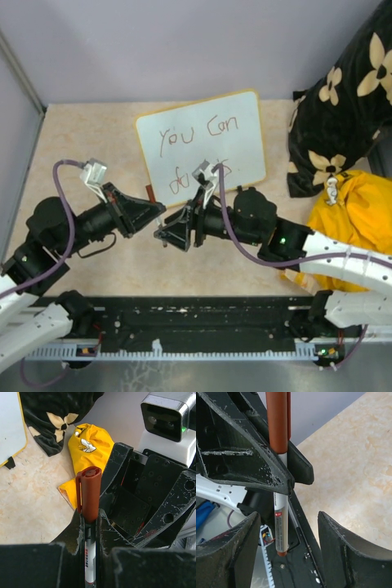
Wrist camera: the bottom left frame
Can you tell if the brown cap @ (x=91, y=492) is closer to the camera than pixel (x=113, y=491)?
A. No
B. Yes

B.

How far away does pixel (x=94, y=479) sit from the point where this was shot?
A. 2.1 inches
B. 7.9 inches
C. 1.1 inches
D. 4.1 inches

D.

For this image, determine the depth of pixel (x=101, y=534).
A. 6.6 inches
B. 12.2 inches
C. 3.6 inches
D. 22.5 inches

C.

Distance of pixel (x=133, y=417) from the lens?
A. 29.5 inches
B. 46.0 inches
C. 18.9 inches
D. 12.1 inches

A.

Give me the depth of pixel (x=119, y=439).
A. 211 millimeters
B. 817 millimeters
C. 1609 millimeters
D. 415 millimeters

B.

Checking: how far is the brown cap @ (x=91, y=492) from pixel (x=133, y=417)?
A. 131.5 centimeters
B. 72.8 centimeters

B.

